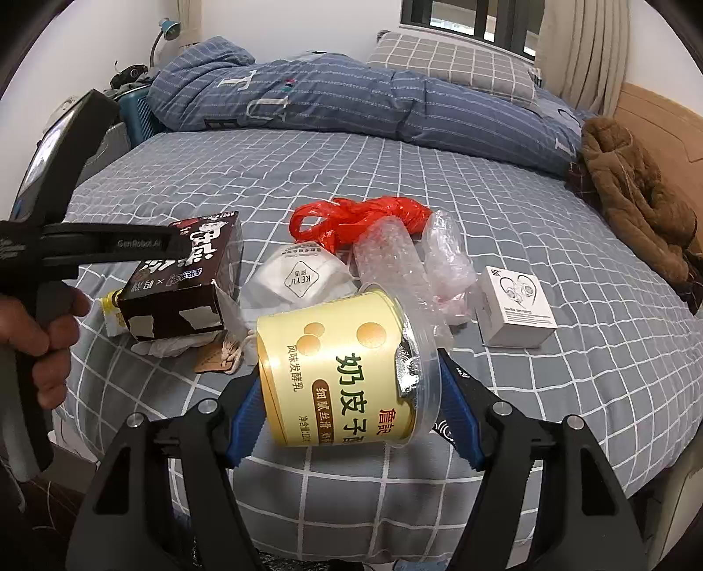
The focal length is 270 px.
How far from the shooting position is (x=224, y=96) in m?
0.658

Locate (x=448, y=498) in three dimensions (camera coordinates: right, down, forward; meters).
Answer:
(0.062, 0.145, 0.135)

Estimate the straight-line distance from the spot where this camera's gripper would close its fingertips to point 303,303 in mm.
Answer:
97

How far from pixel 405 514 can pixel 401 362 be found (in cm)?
12.8

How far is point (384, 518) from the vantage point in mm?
129

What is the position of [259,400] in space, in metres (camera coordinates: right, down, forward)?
(-0.036, 0.042, 0.088)

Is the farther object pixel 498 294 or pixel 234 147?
pixel 234 147

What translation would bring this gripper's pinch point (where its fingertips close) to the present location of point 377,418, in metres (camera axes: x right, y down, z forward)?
(0.007, 0.015, -0.033)

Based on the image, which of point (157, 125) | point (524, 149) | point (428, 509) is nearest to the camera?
point (428, 509)

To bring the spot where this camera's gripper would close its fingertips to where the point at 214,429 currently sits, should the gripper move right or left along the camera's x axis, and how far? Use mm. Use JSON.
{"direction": "left", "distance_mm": 45}

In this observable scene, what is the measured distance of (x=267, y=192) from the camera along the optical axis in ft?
1.308

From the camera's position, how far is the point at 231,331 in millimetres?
190

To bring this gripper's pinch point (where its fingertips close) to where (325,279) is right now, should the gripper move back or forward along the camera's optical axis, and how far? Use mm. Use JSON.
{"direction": "forward", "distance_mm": 89}

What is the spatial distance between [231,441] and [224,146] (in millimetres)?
778

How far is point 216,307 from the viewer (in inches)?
6.61

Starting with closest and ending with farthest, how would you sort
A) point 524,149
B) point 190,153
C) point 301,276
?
point 301,276 → point 190,153 → point 524,149

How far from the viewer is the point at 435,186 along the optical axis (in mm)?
480

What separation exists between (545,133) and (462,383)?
36.26 inches

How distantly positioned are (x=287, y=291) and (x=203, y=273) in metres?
0.071

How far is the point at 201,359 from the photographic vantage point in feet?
0.609

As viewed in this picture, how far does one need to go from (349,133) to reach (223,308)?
0.712 metres

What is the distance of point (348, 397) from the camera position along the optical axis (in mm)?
94

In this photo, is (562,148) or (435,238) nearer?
(435,238)

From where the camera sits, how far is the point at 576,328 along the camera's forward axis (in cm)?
24.6

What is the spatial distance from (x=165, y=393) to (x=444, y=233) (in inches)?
10.68

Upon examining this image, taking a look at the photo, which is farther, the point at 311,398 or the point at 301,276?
the point at 301,276

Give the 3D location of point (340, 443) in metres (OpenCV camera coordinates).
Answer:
(-0.008, 0.068, 0.103)
